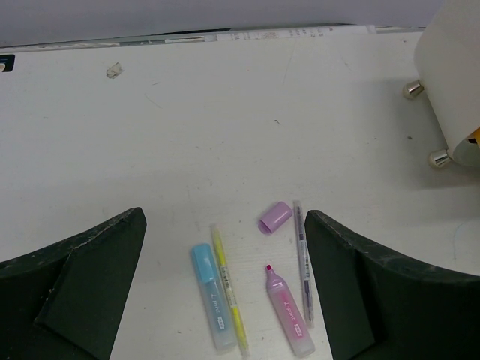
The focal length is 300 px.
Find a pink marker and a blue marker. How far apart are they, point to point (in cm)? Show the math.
Pink marker: at (292, 322), depth ≈ 32.8 cm
Blue marker: at (217, 309), depth ≈ 33.2 cm
Difference across the image ≈ 8.5 cm
Depth difference = 33.2 - 32.8 = 0.4 cm
Distance = sqrt(difference across the image^2 + depth difference^2) = sqrt(8.5^2 + 0.4^2) = 8.5 cm
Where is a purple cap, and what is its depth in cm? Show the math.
Position in the image: (280, 213)
Edge pixels: (261, 230), (288, 205)
Apparent size = sqrt((288 - 261)^2 + (230 - 205)^2) = 37 px
Actual size ≈ 4.7 cm
Distance from the camera = focal length * actual size / apparent size = 300 * 4.7 / 37 = 38.1 cm
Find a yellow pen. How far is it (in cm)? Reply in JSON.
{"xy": [215, 234], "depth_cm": 37.2}
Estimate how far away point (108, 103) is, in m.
0.439
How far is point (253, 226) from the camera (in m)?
0.380
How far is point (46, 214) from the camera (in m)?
0.370
